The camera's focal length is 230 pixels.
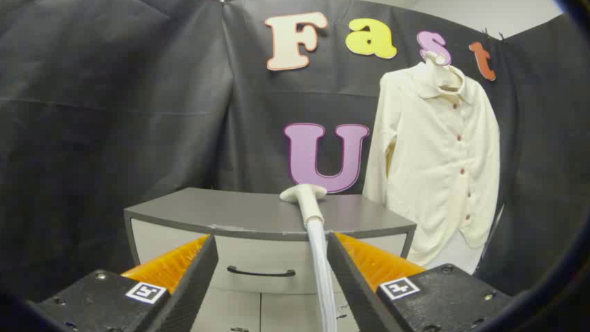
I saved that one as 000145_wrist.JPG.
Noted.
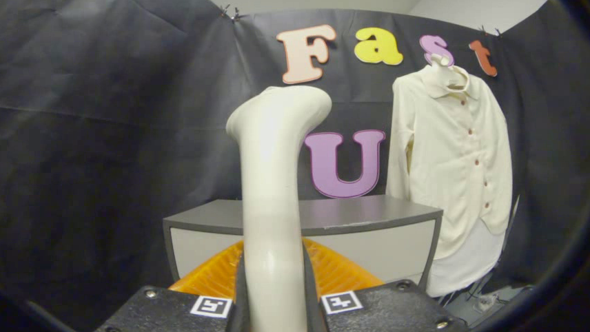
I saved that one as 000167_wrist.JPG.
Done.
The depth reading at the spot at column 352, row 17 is 890 mm.
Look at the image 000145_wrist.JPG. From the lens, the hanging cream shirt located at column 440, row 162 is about 490 mm away.
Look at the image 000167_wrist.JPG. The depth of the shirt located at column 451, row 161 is 499 mm.
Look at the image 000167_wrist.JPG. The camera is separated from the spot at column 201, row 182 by 623 mm.
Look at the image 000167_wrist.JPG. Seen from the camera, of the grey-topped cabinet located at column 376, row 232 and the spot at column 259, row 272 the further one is the grey-topped cabinet located at column 376, row 232.
